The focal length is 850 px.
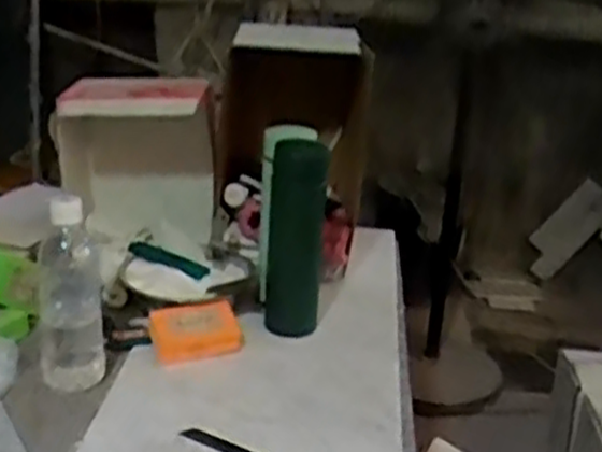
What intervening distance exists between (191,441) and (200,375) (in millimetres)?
121

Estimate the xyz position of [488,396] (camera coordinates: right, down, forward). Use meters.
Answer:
(0.579, 0.526, 2.641)

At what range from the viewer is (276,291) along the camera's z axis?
3.511 ft

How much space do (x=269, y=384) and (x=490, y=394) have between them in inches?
71.50

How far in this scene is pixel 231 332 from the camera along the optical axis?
41.26 inches

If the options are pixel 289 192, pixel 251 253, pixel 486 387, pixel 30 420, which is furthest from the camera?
pixel 486 387

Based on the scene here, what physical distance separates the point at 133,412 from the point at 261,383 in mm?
151

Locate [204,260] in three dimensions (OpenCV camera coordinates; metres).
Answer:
(-0.133, 0.048, 1.183)

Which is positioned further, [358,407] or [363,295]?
[363,295]

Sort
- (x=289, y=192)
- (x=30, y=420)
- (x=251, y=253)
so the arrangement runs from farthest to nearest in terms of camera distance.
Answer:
(x=251, y=253) → (x=289, y=192) → (x=30, y=420)

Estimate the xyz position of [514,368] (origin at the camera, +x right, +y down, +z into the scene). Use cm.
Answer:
(68.6, 45.8, 274.9)

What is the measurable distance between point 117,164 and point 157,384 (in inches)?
17.24

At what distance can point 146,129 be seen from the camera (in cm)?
121.6

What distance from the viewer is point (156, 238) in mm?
1248

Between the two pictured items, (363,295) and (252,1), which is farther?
(252,1)

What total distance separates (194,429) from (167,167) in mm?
482

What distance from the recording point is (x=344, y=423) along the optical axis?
34.93 inches

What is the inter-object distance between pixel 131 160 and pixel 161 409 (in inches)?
18.12

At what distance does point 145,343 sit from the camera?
1.01m

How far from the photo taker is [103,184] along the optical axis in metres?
1.27

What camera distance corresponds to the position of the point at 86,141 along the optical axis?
4.100 feet

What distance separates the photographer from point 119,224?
4.159 feet
